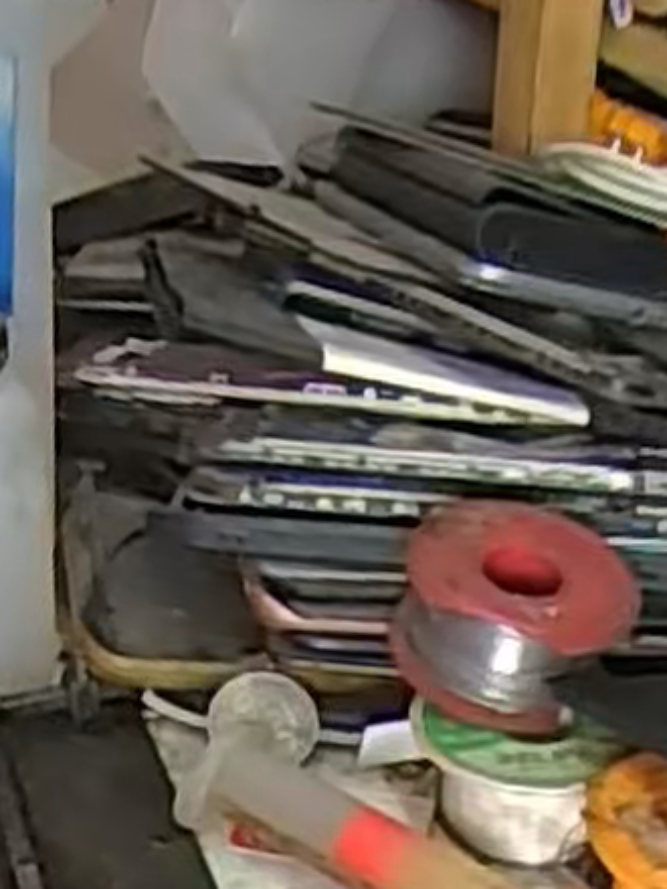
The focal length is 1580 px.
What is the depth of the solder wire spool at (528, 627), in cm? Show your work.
Edge pixels: (392, 618), (638, 618)
Real size ~ 5.8 cm
Size in pixels = 638 - 392 = 246 px
Distance = focal length * real size / size in pixels = 1580 * 5.8 / 246 = 37.3 cm
